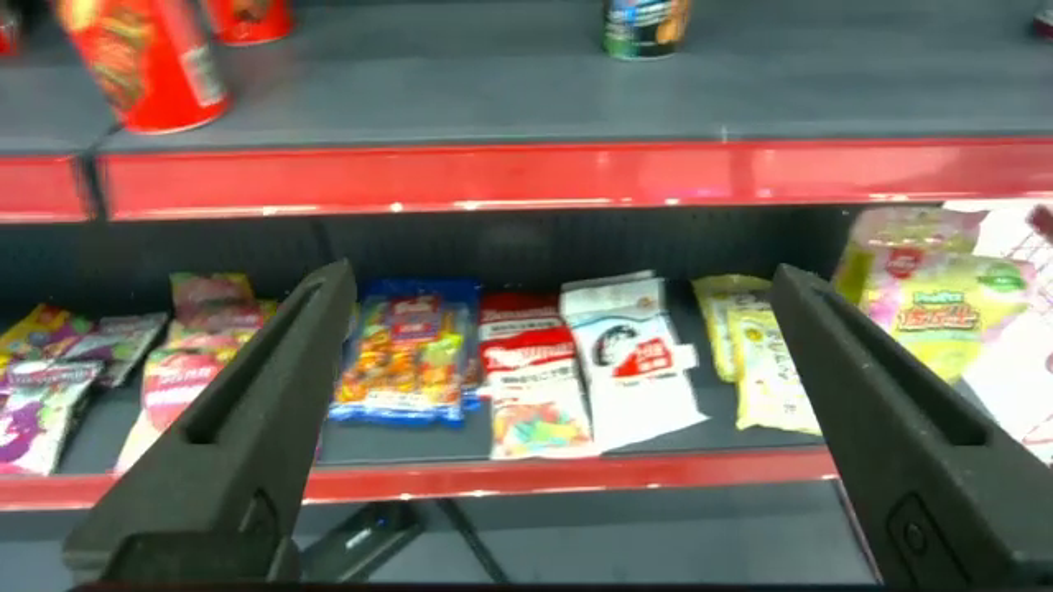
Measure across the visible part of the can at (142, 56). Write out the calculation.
Physical size ≈ 7.3 cm
Opposite edges: (95, 80), (198, 29)
Size in pixels = sqrt((198 - 95)^2 + (80 - 29)^2) = 115 px
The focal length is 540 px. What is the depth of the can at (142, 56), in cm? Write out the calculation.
Depth = focal length * physical size / size in pixels = 540 * 7.3 / 115 = 34.3 cm
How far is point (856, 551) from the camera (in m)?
0.96
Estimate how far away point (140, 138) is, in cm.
34.1
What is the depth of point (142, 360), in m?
0.74
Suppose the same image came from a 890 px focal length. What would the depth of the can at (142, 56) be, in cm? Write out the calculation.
Depth = focal length * physical size / size in pixels = 890 * 7.3 / 115 = 56.5 cm
